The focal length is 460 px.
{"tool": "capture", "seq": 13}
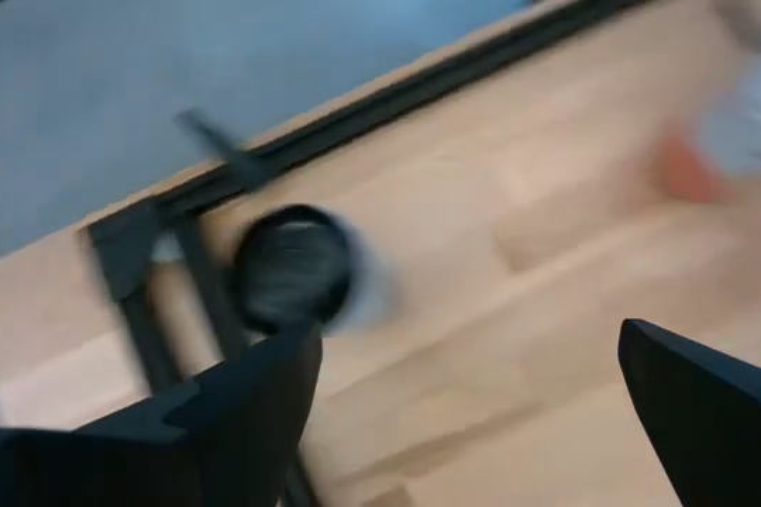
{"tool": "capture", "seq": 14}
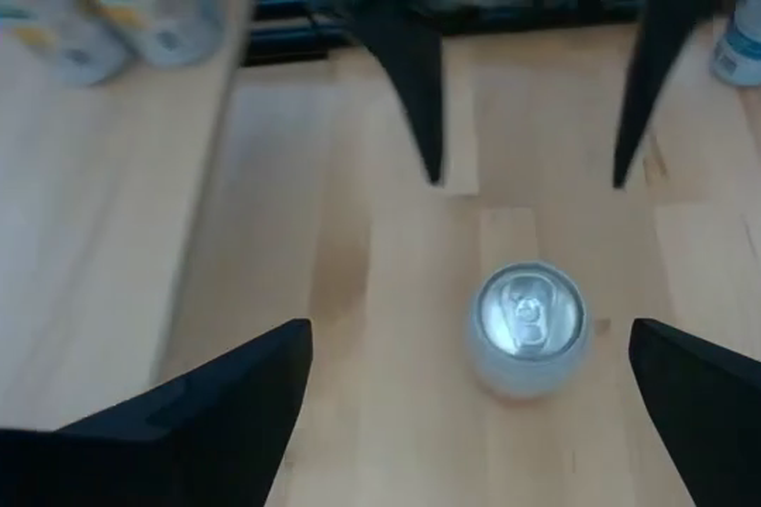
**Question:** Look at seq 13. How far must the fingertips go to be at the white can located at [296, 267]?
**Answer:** About 92 mm straight-line.

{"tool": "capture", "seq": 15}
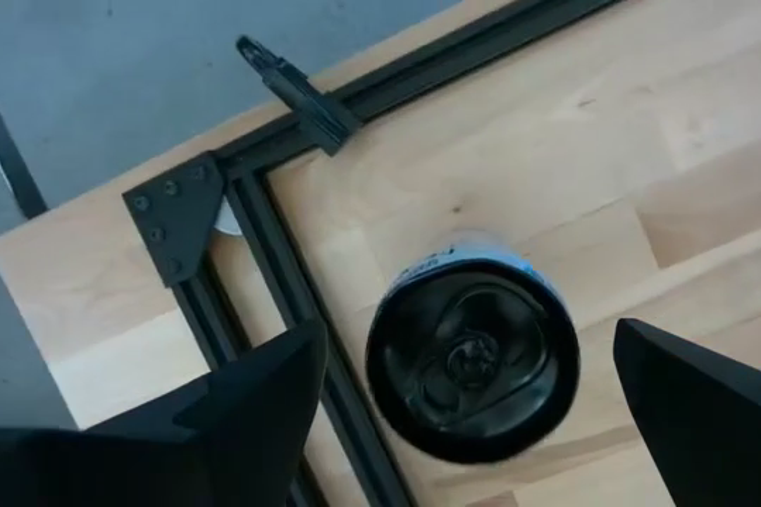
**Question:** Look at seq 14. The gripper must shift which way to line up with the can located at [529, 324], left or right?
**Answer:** Hmm, right.

